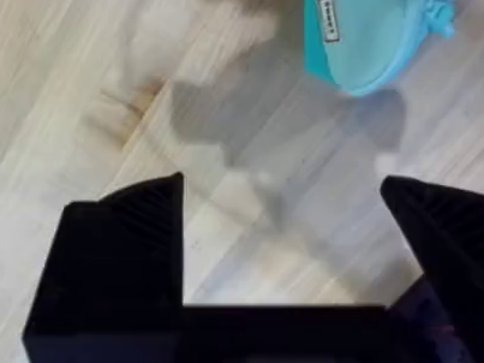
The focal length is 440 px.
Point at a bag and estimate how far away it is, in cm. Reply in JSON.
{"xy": [363, 15], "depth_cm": 28.9}
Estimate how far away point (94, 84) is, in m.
0.393
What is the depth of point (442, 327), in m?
0.390
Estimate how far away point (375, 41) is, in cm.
28.8
